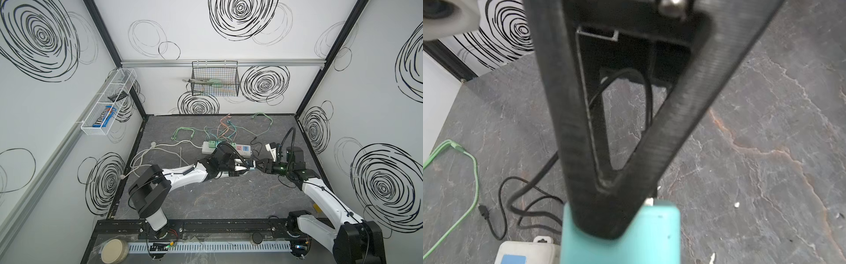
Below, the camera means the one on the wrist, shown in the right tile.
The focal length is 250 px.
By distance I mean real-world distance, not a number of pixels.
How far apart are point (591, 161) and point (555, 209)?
0.262 m

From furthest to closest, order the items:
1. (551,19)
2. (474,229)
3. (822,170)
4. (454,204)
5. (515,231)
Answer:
(454,204), (474,229), (515,231), (822,170), (551,19)

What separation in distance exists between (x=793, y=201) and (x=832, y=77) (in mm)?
129

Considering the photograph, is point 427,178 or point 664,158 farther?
point 427,178

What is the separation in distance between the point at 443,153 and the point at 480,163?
0.442 feet

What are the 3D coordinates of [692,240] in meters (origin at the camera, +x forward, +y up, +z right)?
(0.229, -0.095, 0.053)

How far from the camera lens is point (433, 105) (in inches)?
22.03

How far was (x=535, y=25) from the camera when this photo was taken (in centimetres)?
6.3

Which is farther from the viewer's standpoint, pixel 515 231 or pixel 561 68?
pixel 515 231

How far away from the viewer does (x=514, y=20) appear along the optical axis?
557mm

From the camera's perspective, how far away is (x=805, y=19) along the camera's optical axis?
317 mm

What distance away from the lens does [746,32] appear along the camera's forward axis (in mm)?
62

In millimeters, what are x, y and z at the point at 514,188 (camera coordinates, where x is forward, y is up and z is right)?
(349, -77, -173)

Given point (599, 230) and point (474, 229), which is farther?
point (474, 229)

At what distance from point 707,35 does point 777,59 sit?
0.281 metres

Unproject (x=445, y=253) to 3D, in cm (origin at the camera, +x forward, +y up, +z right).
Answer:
(33.3, -16.3, -27.1)

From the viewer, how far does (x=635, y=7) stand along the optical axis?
0.215 feet

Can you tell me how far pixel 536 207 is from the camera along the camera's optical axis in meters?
0.317

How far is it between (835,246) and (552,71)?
0.234m

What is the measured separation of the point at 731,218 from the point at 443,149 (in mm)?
532

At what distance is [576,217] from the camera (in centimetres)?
7.4

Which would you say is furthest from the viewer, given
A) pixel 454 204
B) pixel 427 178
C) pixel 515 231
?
pixel 427 178

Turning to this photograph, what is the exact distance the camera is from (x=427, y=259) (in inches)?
13.37
